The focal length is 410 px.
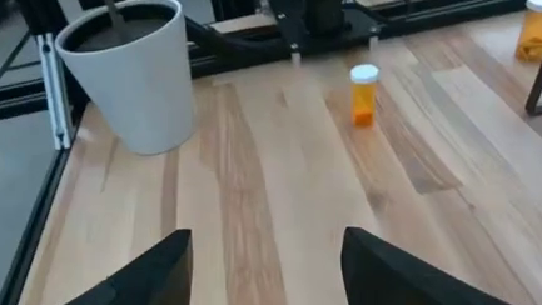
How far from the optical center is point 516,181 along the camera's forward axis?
37.1cm

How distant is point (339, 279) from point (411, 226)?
0.080 meters

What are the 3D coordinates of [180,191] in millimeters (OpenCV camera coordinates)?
(-95, 41, 413)

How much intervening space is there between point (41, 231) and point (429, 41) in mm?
542

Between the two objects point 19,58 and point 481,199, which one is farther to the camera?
point 19,58

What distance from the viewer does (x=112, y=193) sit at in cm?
42.6

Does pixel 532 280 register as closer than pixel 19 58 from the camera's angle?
Yes

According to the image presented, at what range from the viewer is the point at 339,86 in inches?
20.68

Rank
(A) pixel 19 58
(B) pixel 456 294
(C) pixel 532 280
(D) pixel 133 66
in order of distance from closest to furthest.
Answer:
(B) pixel 456 294, (C) pixel 532 280, (D) pixel 133 66, (A) pixel 19 58

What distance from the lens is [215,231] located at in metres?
0.366

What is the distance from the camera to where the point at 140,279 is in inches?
2.77

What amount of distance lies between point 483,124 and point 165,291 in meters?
0.435

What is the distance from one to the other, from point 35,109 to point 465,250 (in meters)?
0.594

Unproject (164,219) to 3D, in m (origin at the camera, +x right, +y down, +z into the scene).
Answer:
(-0.106, 0.066, 0.386)

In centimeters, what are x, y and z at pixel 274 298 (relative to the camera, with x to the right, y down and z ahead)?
(0.2, 11.4, 30.9)

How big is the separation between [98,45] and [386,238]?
1.161 feet

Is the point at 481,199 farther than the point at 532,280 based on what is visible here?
Yes

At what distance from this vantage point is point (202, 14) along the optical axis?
3.287ft

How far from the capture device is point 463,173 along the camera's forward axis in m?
0.388

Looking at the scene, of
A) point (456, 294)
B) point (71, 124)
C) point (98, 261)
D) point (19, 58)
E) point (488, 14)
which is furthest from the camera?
point (19, 58)

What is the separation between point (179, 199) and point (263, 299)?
147 mm

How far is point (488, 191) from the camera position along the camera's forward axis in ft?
1.201

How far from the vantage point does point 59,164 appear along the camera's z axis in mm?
479
